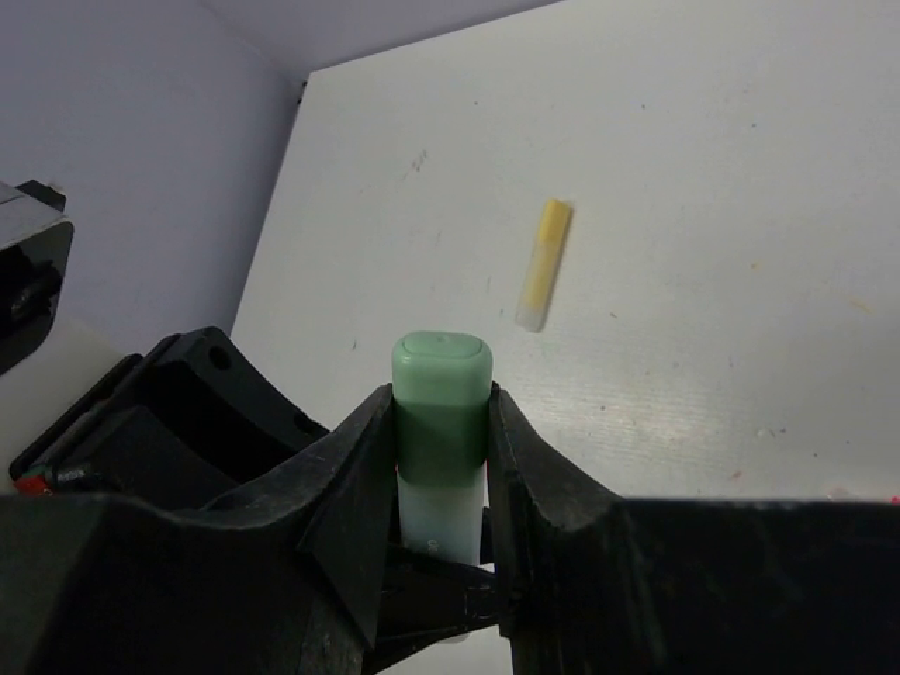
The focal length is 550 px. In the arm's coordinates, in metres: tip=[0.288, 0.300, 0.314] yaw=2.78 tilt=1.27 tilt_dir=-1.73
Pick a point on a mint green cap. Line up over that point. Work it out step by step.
Mint green cap: at (442, 369)
Going straight down, the gripper lands at: (686, 480)
Error right in the image ~ 0.014 m (as if seen from straight overhead; perspective puts the point's pixel left of the landing spot)
Error up in the image ~ 0.002 m
Image right, in the arm's axes = (cos(yaw), sin(yaw)) = (cos(2.78), sin(2.78)) = (-0.935, 0.354)
Image up, in the arm's axes = (-sin(yaw), cos(yaw)) = (-0.354, -0.935)
Move = error right * image right + error up * image up = 0.014 * (-0.935, 0.354) + 0.002 * (-0.354, -0.935) = (-0.014, 0.003) m
Goal = tip + move = (0.288, 0.300) + (-0.014, 0.003) = (0.274, 0.303) m
Distance to move = sqrt((-0.014)**2 + 0.003**2) = 0.014 m
Lined up to begin with (within 0.02 m)? 0.014 < 0.02, so yes
